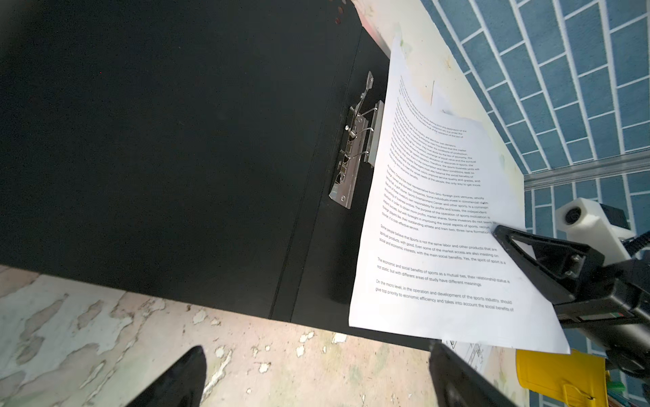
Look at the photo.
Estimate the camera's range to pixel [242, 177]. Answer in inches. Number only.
6.2

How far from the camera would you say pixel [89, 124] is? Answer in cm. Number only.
11.3

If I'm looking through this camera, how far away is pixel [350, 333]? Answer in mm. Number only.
210

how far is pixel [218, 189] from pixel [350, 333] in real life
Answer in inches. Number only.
6.4

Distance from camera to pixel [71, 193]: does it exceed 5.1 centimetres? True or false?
true

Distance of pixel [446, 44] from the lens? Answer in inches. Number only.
16.2

